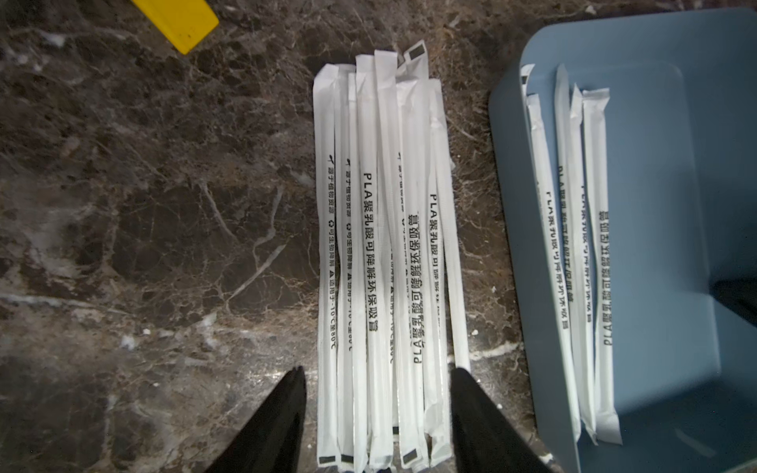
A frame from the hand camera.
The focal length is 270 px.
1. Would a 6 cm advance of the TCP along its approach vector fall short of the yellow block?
Yes.
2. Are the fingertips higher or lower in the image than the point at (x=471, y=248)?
The fingertips are lower in the image.
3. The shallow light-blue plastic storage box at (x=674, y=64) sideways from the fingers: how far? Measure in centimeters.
About 23 cm right.
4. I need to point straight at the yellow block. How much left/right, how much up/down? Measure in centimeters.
That's 10 cm left and 12 cm up.
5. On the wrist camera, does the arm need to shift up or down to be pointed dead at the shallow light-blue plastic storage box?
Up, toward the shallow light-blue plastic storage box.
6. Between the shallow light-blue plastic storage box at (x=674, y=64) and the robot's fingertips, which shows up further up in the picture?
In the picture, the shallow light-blue plastic storage box at (x=674, y=64) appears further up.
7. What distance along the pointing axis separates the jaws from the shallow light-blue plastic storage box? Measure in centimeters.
17 cm along the approach axis.
